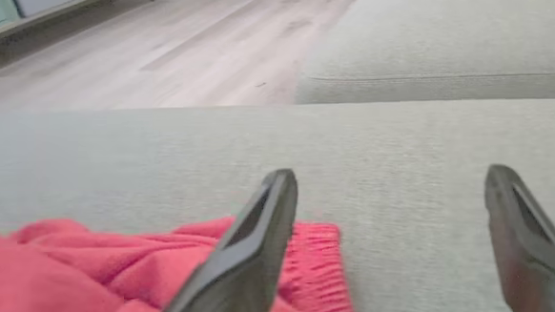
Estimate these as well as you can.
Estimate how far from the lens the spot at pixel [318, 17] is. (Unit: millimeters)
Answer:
2101 millimeters
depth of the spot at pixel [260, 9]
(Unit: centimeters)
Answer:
245.2 centimeters
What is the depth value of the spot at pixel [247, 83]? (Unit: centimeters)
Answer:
155.7 centimeters
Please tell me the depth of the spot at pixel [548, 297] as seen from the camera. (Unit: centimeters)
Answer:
6.7 centimeters
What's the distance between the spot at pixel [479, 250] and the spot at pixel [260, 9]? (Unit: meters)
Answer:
2.383 meters
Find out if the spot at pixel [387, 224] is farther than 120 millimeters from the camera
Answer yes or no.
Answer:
yes
